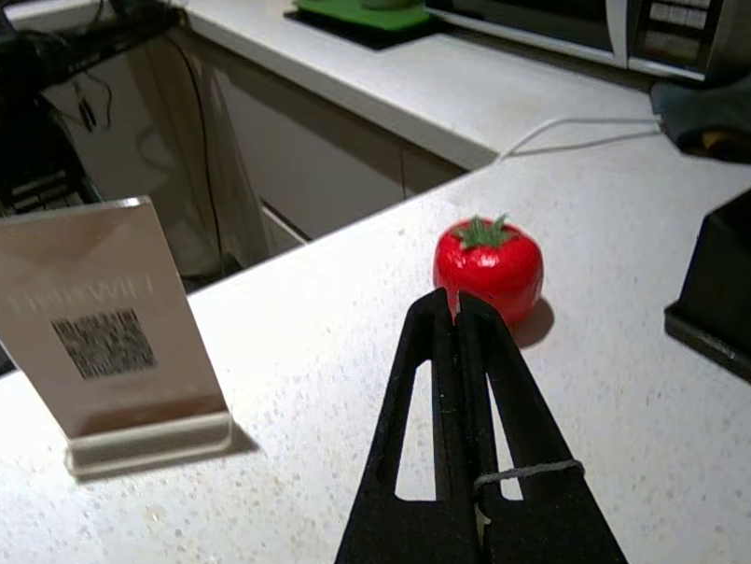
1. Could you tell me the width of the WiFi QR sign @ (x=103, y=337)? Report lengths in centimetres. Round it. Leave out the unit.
4
